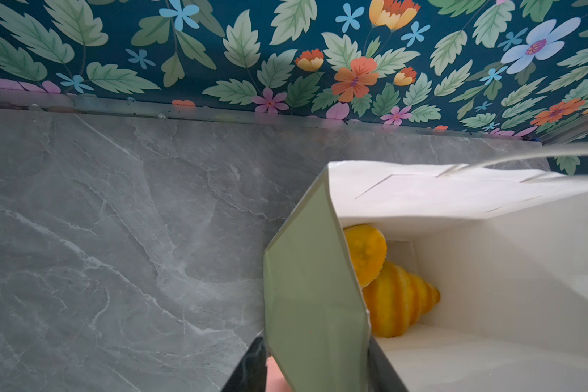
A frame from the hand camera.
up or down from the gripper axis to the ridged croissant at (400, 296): down
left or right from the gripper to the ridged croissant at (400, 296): right
